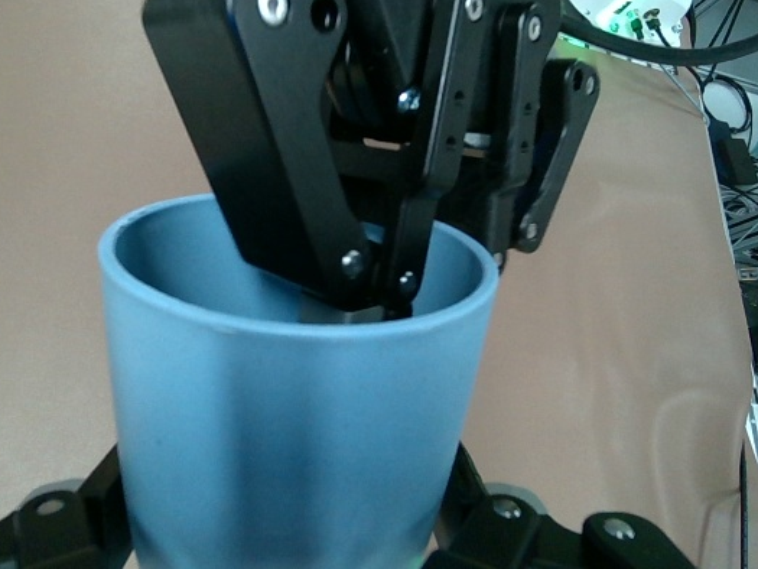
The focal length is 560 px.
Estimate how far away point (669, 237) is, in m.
0.763
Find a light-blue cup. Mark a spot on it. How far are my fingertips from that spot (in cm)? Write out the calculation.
Where the fingertips would meet: pixel (294, 440), depth ≈ 16.4 cm
Light-blue cup: pixel (288, 445), depth ≈ 8.9 cm
Forward = object depth - fingertip depth = 8.9 - 16.4 = -7.5 cm
Right of the fingertips ≈ 0.4 cm
Down from the fingertips ≈ -2.8 cm
Distance = sqrt(forward^2 + right^2 + down^2) = sqrt((-7.5)^2 + 0.4^2 + (-2.8)^2) = 8.0 cm
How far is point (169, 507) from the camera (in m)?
0.100
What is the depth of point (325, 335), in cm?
8.2
